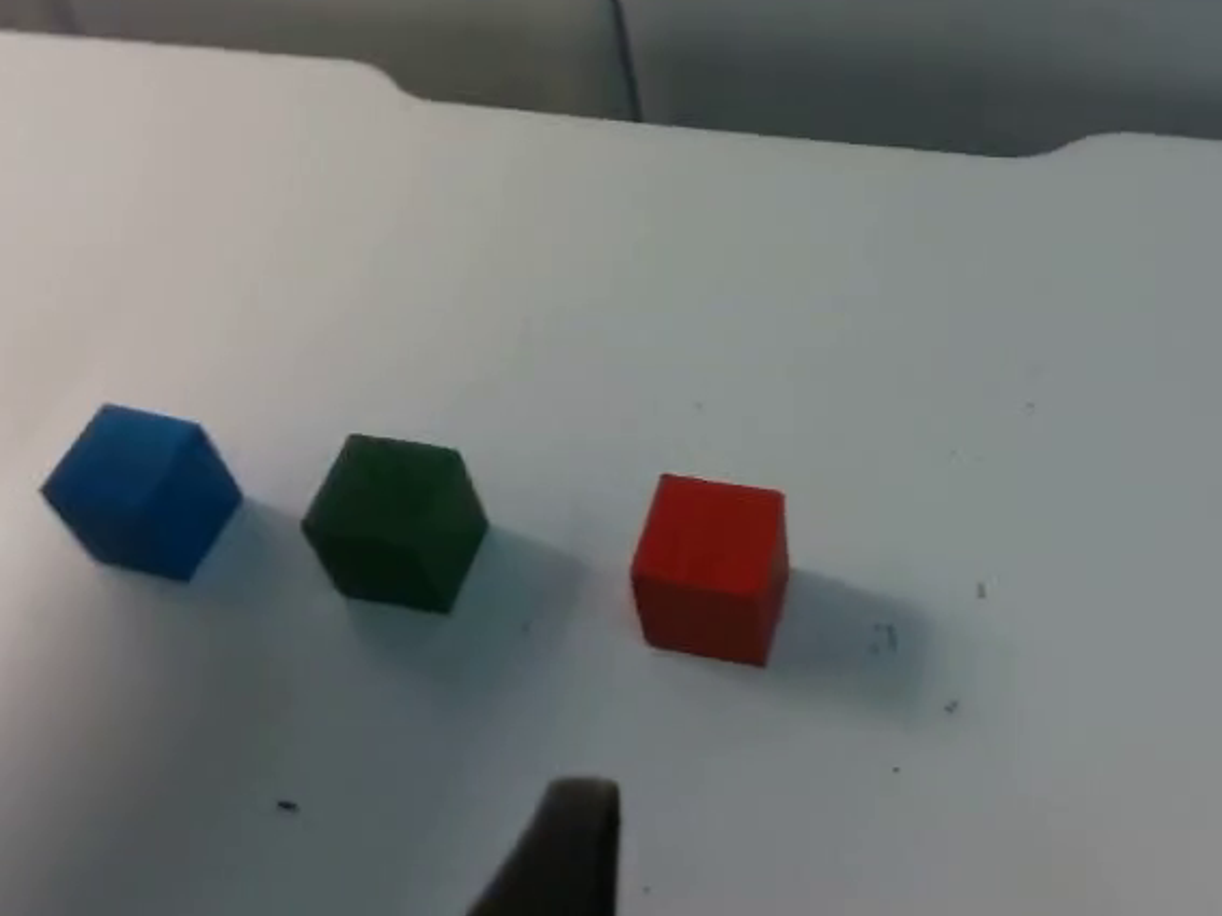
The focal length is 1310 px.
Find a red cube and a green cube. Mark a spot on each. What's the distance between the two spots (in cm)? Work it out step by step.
Red cube: at (707, 572), depth ≈ 47.9 cm
Green cube: at (397, 526), depth ≈ 50.7 cm
Offset in the image plane ≈ 12.0 cm
Depth offset = 50.7 - 47.9 = 2.8 cm
Distance = √(offset in the image plane² + depth offset²) = √(12.0² + 2.8²) = 12.3 cm
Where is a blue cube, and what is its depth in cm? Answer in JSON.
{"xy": [143, 490], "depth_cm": 53.3}
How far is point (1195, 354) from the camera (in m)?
0.582
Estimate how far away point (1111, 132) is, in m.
0.728
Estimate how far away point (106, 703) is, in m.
0.536
